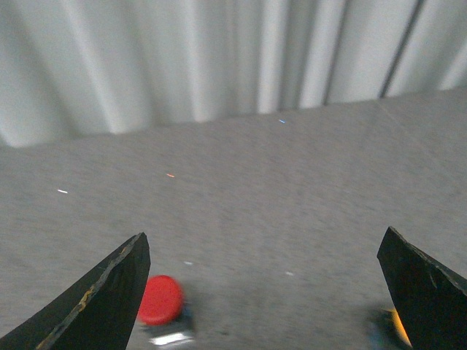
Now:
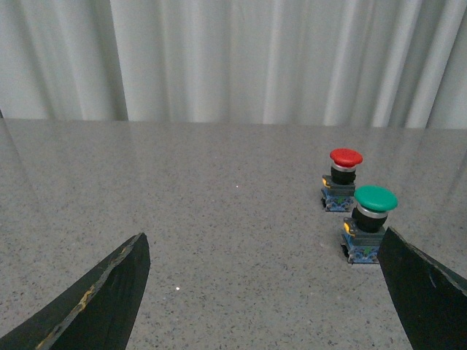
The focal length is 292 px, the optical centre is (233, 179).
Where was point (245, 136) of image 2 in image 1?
[83, 172]
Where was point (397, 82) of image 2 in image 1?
[278, 62]
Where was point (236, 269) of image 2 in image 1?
out of view
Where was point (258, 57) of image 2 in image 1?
[70, 53]
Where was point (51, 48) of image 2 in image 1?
out of view
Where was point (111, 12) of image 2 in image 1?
out of view
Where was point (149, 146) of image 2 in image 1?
out of view
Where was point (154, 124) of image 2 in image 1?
out of view
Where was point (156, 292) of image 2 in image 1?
out of view
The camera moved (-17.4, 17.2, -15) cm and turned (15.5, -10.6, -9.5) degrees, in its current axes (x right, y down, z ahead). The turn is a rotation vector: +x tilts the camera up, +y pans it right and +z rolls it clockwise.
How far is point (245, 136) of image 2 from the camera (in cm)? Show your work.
Same point in image 1: (83, 172)
Lens distortion: small
Without the rotation = (83, 172) rotated by (-15.5, 10.6, 9.5) degrees = (141, 230)
Disparity in x = 141 − 245 = -104 px
Pixels from centre = 141 − 233 = -92 px
Depth = (focal length × move right − pixels from centre × move ahead) ÷ disparity = (292 × (-17.4) − (-92) × (-15)) ÷ (-104) = (-5080.8 − 1380) ÷ (-104) = -6460.8 ÷ (-104) = 62.1 cm
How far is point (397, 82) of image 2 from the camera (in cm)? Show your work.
Same point in image 1: (278, 62)
Lens distortion: small
Without the rotation = (278, 62) rotated by (-15.5, 10.6, 9.5) degrees = (343, 156)
Disparity in y = 156 − 82 = 74 px
Pixels from centre = 156 − 179 = -23 px
Depth = (focal length × move down − pixels from centre × move ahead) ÷ disparity = (292 × 17.2 − (-23) × (-15)) ÷ 74 = (5022.4 − 345) ÷ 74 = 4677.4 ÷ 74 = 63.2 cm
